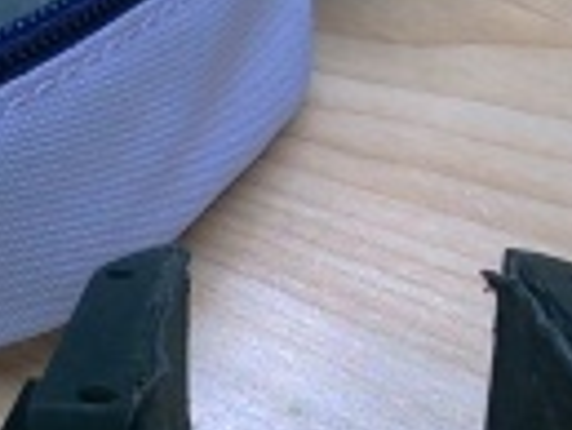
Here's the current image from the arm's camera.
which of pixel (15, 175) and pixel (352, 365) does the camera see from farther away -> pixel (352, 365)
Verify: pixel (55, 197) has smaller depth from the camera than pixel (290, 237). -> yes
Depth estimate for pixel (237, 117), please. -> 0.146 metres
